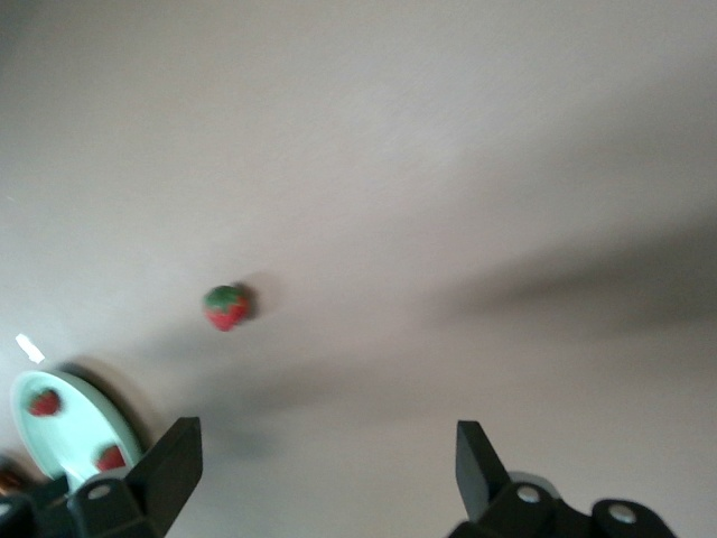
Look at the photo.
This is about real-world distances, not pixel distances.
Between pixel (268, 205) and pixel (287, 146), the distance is 45 mm.
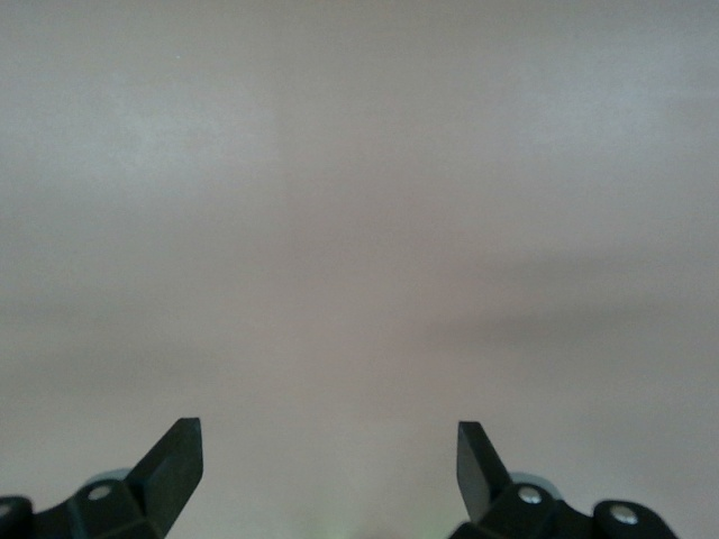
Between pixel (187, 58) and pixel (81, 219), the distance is 243 mm.
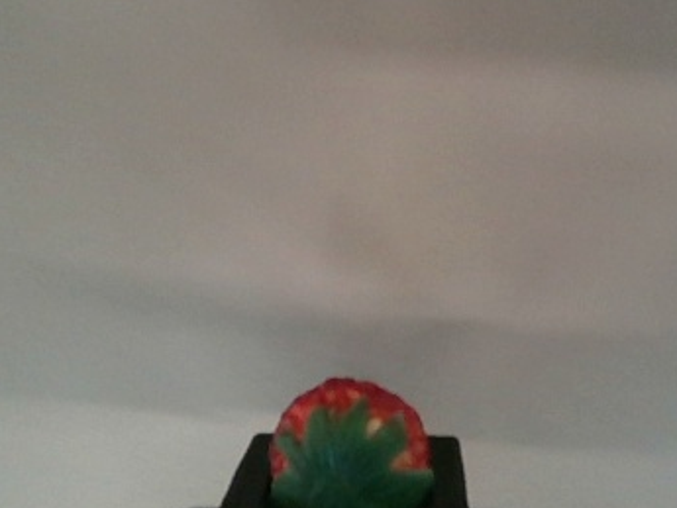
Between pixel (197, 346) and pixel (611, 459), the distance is 110 mm.
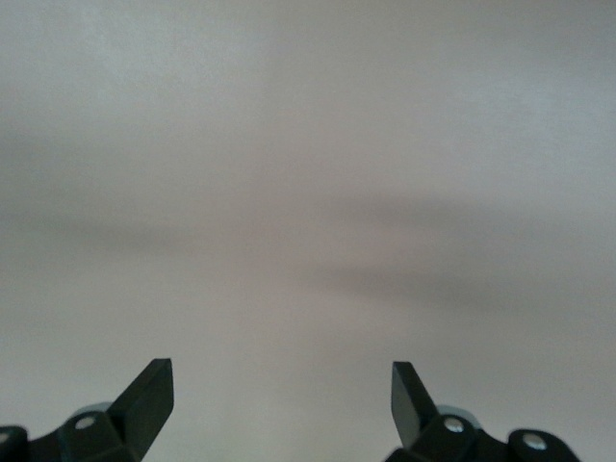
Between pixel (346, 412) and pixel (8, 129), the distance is 553 mm.
